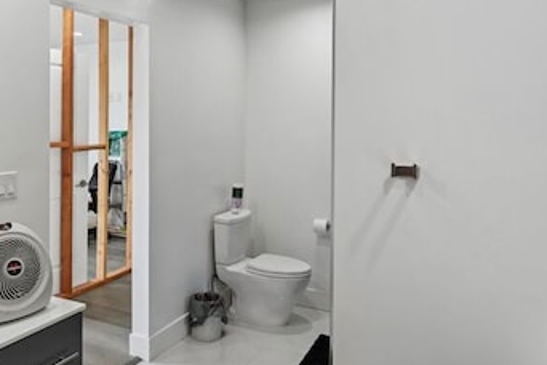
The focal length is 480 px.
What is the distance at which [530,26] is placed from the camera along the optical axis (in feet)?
4.36

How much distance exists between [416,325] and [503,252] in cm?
33

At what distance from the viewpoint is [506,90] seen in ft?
4.49

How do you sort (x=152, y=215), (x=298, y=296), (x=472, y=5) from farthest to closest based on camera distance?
(x=298, y=296), (x=152, y=215), (x=472, y=5)

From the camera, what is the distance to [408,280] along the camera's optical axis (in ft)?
4.99

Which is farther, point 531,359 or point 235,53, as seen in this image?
point 235,53

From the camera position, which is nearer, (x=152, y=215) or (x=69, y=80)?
(x=152, y=215)

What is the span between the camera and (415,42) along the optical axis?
1.43m

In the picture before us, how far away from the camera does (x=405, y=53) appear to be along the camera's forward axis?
1443mm

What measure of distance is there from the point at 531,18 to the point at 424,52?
282mm

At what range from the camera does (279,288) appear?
3.44 meters

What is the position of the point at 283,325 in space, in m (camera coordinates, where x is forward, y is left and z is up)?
(3.63, -0.06, -1.02)

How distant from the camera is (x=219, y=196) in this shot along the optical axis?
3801 mm

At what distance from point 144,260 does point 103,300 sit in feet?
4.14

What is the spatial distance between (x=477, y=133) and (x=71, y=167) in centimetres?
344

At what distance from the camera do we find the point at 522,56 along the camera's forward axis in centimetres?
134

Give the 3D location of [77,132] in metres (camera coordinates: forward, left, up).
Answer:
(4.01, 1.71, 0.44)

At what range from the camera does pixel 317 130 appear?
392cm

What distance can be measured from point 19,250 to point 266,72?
2.70 meters

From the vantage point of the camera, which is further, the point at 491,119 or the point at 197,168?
the point at 197,168

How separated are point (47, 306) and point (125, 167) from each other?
3.35 m

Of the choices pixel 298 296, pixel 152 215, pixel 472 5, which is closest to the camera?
pixel 472 5

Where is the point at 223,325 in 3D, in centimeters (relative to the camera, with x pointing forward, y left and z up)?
(352, 37, -100)
